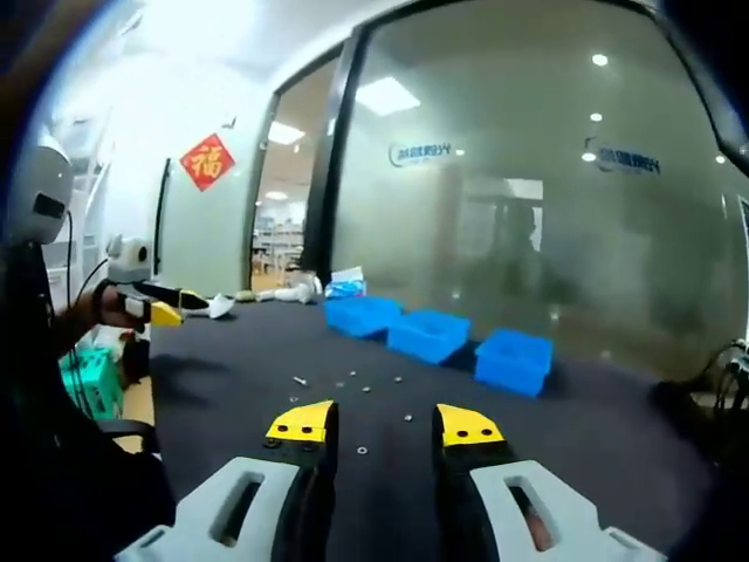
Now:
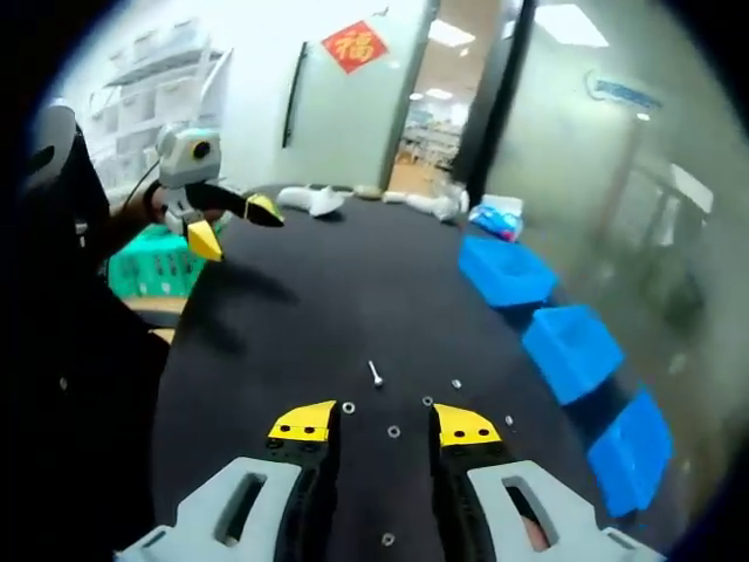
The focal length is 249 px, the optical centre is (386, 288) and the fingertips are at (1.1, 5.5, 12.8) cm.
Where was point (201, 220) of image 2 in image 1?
[158, 302]
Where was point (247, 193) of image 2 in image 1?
[177, 288]
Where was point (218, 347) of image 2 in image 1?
[190, 403]
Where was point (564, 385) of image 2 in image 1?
[432, 351]
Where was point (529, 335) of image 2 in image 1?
[393, 338]
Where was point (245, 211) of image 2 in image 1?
[179, 301]
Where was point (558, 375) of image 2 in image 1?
[424, 347]
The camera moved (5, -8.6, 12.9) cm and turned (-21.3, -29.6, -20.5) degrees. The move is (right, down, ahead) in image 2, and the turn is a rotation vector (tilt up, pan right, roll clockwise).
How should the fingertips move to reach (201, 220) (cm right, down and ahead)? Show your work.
Match in image 1: (158, 302)
Lens distortion: too large to triangulate
Depth by eye ≈ 18.1 cm
Right of the camera ≈ -17.6 cm
Down from the camera ≈ -6.5 cm
From the fingertips = (right, down, depth) − fingertips = (-17.6, -6.5, 18.1) − (1.1, 5.5, 12.8) = (-18.7, -12.0, 5.3) cm
Would closing now pinch that exact spot? no
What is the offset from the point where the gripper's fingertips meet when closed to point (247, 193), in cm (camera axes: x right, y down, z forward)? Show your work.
Match in image 1: (177, 288)
Lens distortion: too large to triangulate
Depth by eye ≈ 24.4 cm
Right of the camera ≈ -16.4 cm
Down from the camera ≈ -11.2 cm
From the fingertips = (right, down, depth) − fingertips = (-16.4, -11.2, 24.4) − (1.1, 5.5, 12.8) = (-17.5, -16.7, 11.6) cm
Would closing now pinch that exact spot? no
